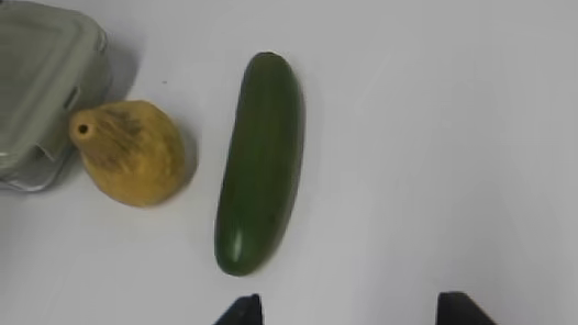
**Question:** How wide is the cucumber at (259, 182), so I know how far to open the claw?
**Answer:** I'd say 5.2 cm.

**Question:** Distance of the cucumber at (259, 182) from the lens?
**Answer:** 36.9 cm or so.

